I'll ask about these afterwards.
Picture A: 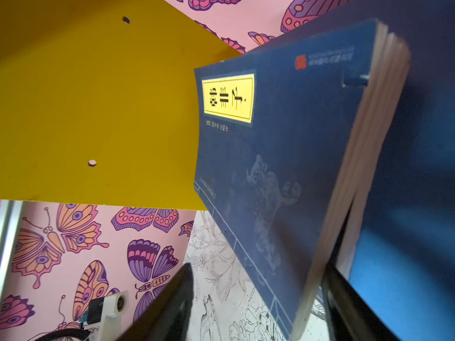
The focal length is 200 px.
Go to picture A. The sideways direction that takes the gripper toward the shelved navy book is right.
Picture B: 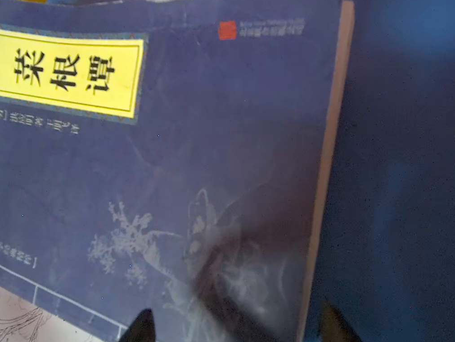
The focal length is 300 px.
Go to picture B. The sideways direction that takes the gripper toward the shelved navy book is left.
